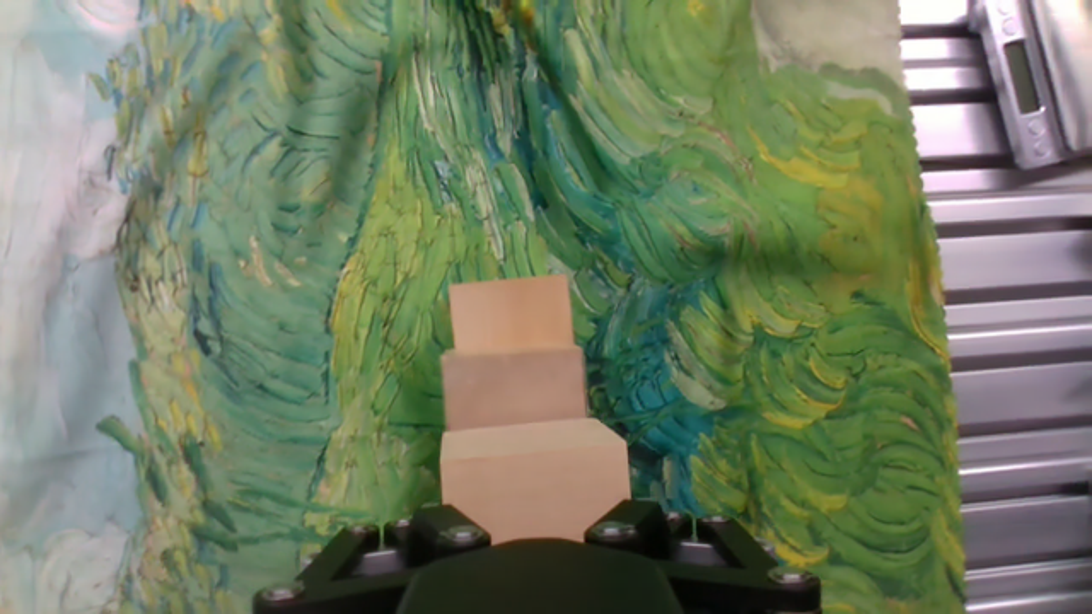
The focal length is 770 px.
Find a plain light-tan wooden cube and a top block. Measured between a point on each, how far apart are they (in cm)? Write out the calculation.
Plain light-tan wooden cube: pixel (514, 386), depth ≈ 30.5 cm
Top block: pixel (509, 312), depth ≈ 36.4 cm
Difference across the image ≈ 2.8 cm
Depth difference = 36.4 - 30.5 = 5.9 cm
Total distance = √(difference across the image² + depth difference²) = √(2.8² + 5.9²) = 6.5 cm
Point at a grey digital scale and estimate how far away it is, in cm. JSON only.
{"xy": [1033, 31], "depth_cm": 44.4}
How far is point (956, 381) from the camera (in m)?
0.452
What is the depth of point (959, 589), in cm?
44.7
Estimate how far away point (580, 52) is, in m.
0.431
